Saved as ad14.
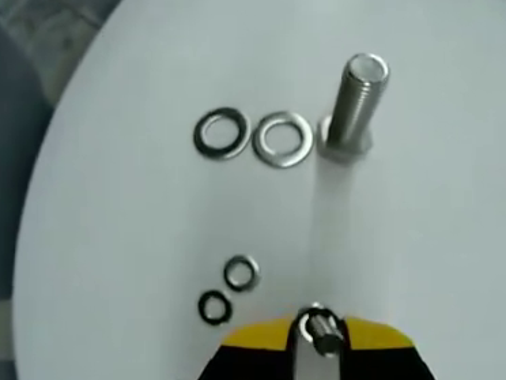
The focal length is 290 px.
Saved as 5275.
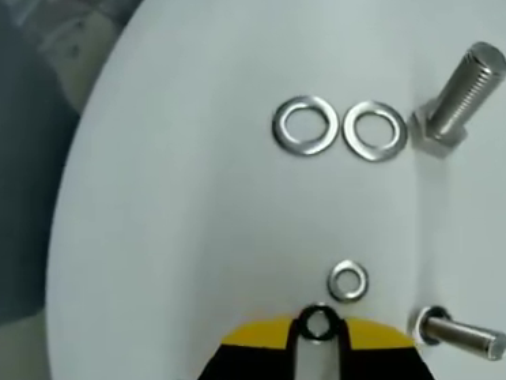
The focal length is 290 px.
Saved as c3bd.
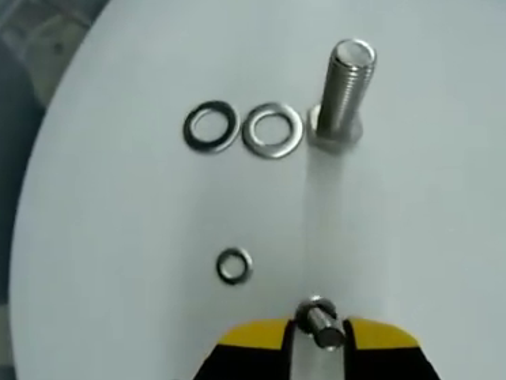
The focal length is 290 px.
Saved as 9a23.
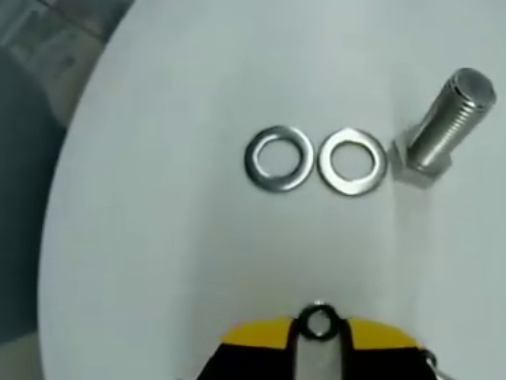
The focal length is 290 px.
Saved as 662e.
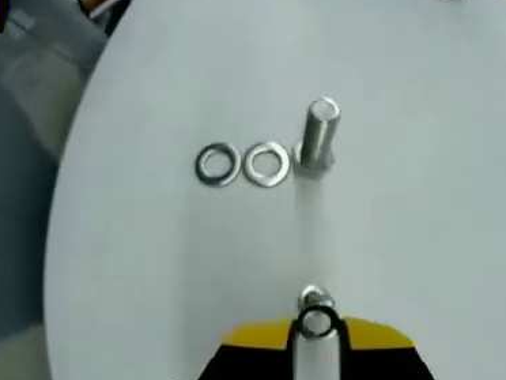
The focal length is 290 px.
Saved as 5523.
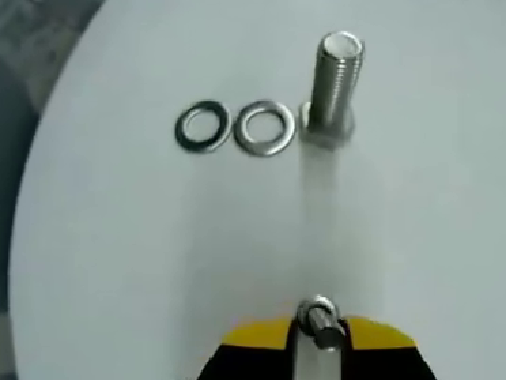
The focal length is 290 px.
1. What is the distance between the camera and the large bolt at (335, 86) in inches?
The z-distance from the camera to the large bolt at (335, 86) is 4.4 inches.
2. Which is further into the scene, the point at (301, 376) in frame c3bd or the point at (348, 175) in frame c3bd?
For the point at (301, 376) in frame c3bd versus the point at (348, 175) in frame c3bd, the deeper object is the point at (348, 175) in frame c3bd.
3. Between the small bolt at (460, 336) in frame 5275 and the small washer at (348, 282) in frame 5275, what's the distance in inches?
Measured point to point, the small bolt at (460, 336) in frame 5275 and the small washer at (348, 282) in frame 5275 are 2.2 inches apart.
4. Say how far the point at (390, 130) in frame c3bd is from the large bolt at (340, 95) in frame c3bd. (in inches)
Taking depth into account, the point at (390, 130) in frame c3bd and the large bolt at (340, 95) in frame c3bd are 2.4 inches apart.
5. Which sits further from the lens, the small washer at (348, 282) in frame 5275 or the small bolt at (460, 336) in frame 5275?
Checking the small bolt at (460, 336) in frame 5275 against the small washer at (348, 282) in frame 5275, the farther from the camera turns out to be the small washer.
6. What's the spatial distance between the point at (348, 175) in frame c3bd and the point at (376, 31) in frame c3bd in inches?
The 3D distance between the point at (348, 175) in frame c3bd and the point at (376, 31) in frame c3bd comes to 4.9 inches.
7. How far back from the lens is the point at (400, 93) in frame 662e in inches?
The range from the camera to the point at (400, 93) in frame 662e is 9.3 inches.
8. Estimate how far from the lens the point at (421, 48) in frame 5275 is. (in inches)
From where the picture was taken, the point at (421, 48) in frame 5275 is about 6.0 inches away.
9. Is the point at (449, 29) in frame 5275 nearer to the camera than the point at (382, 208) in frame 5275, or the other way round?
Of the point at (382, 208) in frame 5275 and the point at (449, 29) in frame 5275, the one in front from the camera's view is the point at (382, 208) in frame 5275.
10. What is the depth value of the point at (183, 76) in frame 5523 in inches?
Looking through the camera, the point at (183, 76) in frame 5523 is about 7.3 inches away.
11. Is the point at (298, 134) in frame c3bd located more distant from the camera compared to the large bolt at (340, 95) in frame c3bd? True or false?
True
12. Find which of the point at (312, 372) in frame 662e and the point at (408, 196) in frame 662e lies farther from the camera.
Between the point at (312, 372) in frame 662e and the point at (408, 196) in frame 662e, the object deeper in the scene is the point at (408, 196) in frame 662e.
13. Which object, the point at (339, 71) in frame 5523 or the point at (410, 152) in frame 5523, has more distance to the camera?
Of the point at (339, 71) in frame 5523 and the point at (410, 152) in frame 5523, the more distant from the viewpoint is the point at (410, 152) in frame 5523.
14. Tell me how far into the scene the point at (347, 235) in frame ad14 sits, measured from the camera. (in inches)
The camera is separated from the point at (347, 235) in frame ad14 by 5.6 inches.
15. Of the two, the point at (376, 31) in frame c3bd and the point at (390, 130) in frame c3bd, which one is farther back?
From the camera's viewpoint, the farther of the point at (376, 31) in frame c3bd and the point at (390, 130) in frame c3bd is the point at (376, 31) in frame c3bd.
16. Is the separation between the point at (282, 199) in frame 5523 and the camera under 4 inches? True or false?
False
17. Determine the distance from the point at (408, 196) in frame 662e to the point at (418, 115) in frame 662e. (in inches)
The Euclidean distance from the point at (408, 196) in frame 662e to the point at (418, 115) in frame 662e measures 3.3 inches.
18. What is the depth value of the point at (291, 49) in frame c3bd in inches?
Judging by eye, the point at (291, 49) in frame c3bd is 7.2 inches from the camera.
